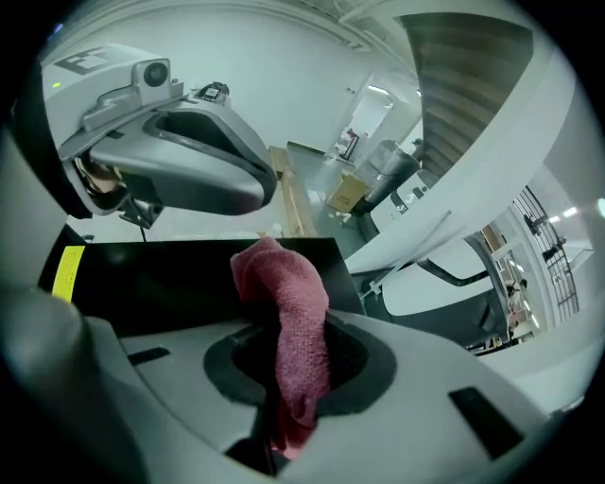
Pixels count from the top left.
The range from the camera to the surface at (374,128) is 2.785 m.
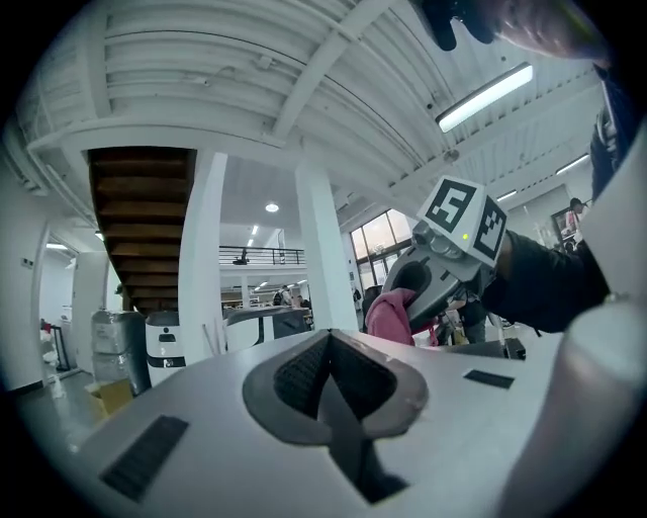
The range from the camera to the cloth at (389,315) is 0.151 m.
